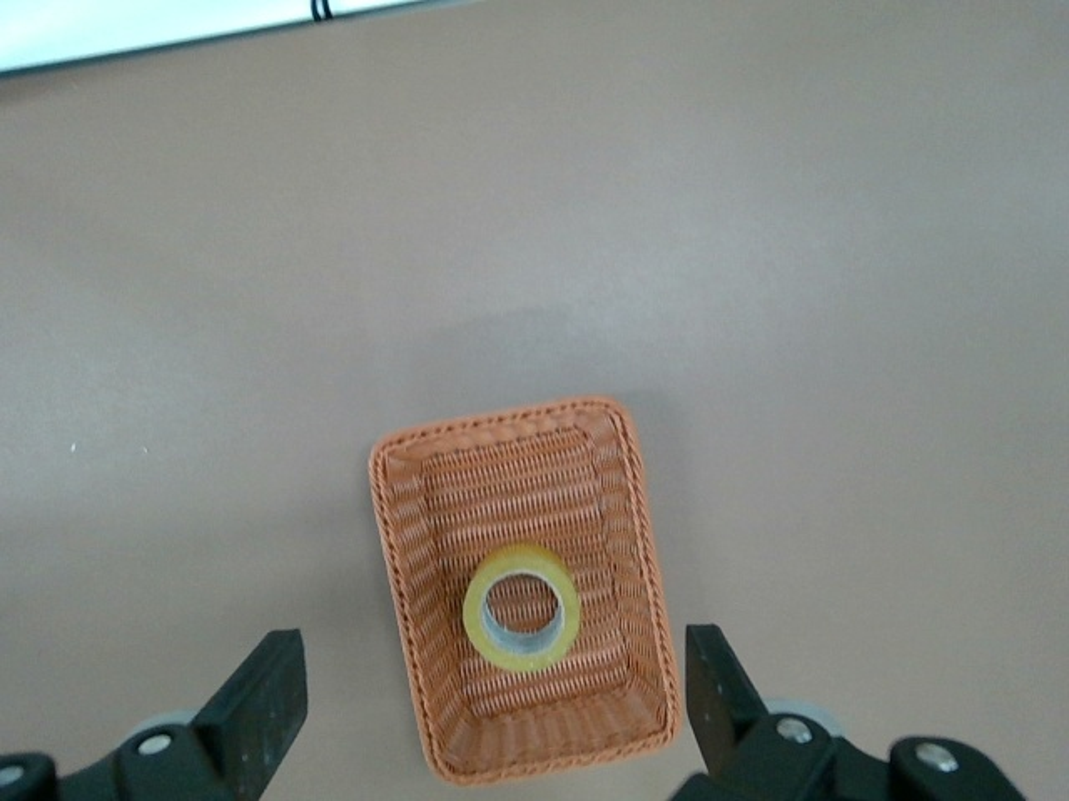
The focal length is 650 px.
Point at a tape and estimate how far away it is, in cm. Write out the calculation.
Location: (521, 651)
Edge pixels: (521, 544), (521, 671)
Size in pixels = 671 - 544 = 127 px
Actual size ≈ 11.8 cm
Distance = focal length · actual size / size in pixels = 650 · 11.8 / 127 = 60.4 cm
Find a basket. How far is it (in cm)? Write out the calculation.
Location: (547, 474)
Edge pixels: (397, 614), (657, 567)
Size in pixels = √((657 - 397)² + (614 - 567)²) = 264 px
Actual size ≈ 24.4 cm
Distance = focal length · actual size / size in pixels = 650 · 24.4 / 264 = 60.1 cm
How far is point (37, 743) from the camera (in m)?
0.66
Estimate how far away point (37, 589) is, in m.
0.65
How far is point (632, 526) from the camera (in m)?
0.60
